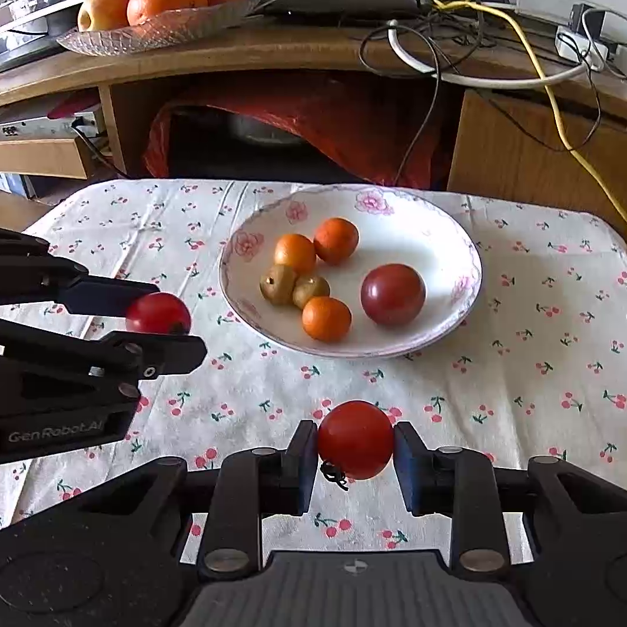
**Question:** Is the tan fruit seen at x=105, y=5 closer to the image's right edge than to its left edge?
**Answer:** no

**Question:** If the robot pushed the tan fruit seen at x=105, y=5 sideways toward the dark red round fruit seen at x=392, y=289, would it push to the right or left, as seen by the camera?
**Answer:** right

